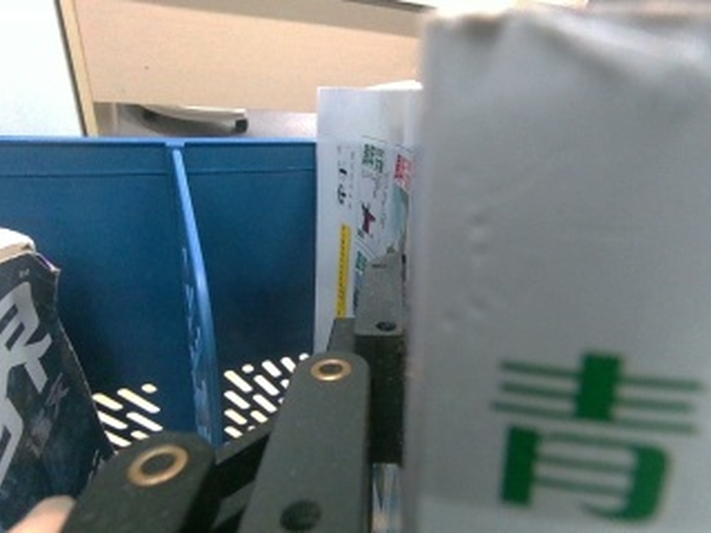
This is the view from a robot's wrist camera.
Query: In this picture, how far from the camera is the blue rack near (94, 243)? Answer in meters. Answer "missing" if you can't see it.
Result: Approximately 0.190 m.
Query: What's the range from the camera to the surface at (74, 252)? Answer in meters.
Result: 0.189 m.
